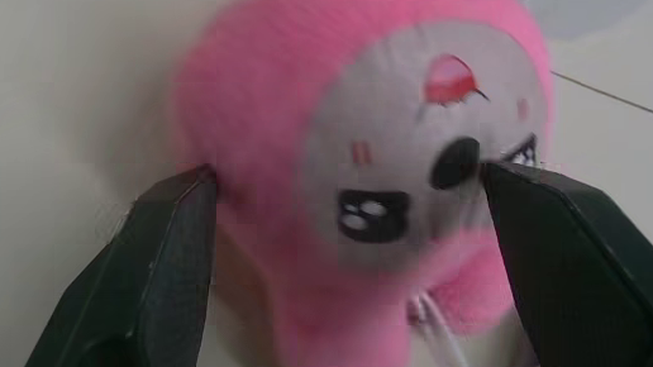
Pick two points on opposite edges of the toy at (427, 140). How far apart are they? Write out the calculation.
Actual span ≈ 7.7 cm
Endpoints: (227, 233), (550, 84)
Apparent span = √((550 − 227)² + (233 − 84)²) = 356 px
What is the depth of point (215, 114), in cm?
9.2
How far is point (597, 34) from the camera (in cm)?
18.8
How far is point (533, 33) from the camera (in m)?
0.111
